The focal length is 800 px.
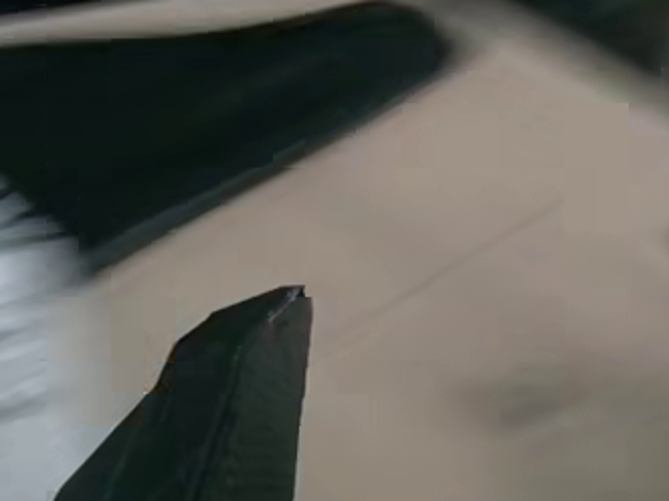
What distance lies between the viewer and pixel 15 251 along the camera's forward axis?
1.392 feet

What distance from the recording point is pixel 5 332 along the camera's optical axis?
33.6 cm

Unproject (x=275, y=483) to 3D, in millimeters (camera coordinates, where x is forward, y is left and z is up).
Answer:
(83, 6, -24)

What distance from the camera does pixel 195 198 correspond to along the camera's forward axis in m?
0.488

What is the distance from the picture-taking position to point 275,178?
56.5 cm

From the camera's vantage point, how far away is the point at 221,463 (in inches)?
2.63

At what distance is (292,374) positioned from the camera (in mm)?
94

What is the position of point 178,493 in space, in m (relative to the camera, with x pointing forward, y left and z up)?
(0.064, 0.012, -0.019)

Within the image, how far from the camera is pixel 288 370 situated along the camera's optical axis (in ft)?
0.303

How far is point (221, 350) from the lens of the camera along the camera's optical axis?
0.259ft

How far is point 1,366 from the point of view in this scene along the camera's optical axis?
1.032 feet
